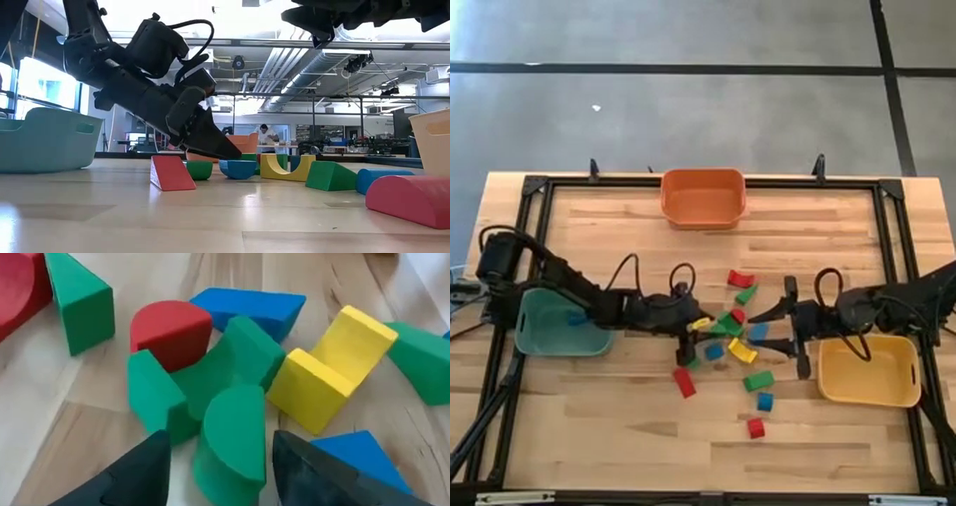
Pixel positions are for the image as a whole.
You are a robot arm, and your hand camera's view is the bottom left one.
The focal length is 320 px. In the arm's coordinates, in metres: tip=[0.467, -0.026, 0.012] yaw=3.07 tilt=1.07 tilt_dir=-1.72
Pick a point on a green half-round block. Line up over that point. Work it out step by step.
Green half-round block: at (230, 447)
Where the gripper would land: (225, 446)
Offset right in the image ≈ 0.000 m
Offset up in the image ≈ -0.005 m
Image right, in the arm's axes = (cos(yaw), sin(yaw)) = (cos(3.07), sin(3.07)) = (-0.997, 0.072)
Image up, in the arm's axes = (-sin(yaw), cos(yaw)) = (-0.072, -0.997)
Move = offset right × image right + offset up × image up = 0.000 × (-0.997, 0.072) + (-0.005) × (-0.072, -0.997) = (0.000, 0.005) m
Goal = tip + move = (0.467, -0.026) + (0.000, 0.005) = (0.467, -0.021) m
Length of the move = √(0.000² + 0.005²) = 0.005 m
Lined up already (within 0.02 m)? 0.005 < 0.02, so yes
